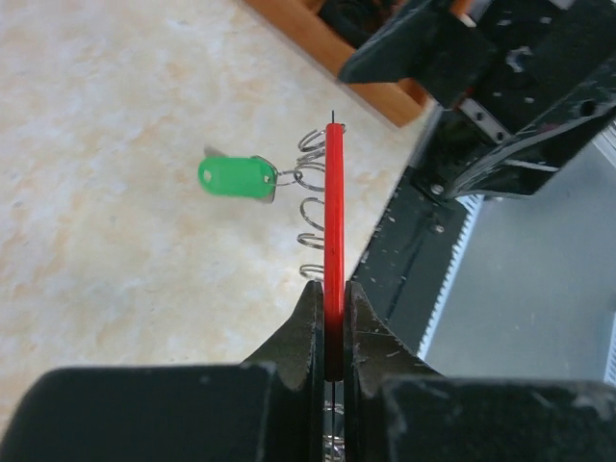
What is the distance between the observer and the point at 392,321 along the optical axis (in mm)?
475

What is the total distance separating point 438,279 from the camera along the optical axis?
1.699 feet

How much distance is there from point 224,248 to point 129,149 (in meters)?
0.126

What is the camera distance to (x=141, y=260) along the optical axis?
1.248 feet

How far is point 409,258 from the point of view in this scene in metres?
0.507

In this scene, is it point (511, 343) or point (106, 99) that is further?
point (511, 343)

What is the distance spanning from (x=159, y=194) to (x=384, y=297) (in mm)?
266

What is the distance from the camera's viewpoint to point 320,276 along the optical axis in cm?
45.3

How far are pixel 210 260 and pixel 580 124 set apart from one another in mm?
320

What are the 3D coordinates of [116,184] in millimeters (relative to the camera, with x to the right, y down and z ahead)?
(-171, -42, 384)

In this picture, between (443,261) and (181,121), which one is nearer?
(181,121)

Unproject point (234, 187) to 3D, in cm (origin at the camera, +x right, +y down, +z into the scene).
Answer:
(-7.3, -4.4, 42.3)

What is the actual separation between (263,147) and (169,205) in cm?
11.8

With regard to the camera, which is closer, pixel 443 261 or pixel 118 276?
pixel 118 276

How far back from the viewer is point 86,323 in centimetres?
35.3

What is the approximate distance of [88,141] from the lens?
14.98 inches

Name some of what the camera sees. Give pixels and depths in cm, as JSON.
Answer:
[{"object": "sleeve", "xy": [333, 213], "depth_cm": 12.0}, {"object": "green key", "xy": [238, 177], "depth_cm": 42.0}]

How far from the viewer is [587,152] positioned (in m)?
0.731
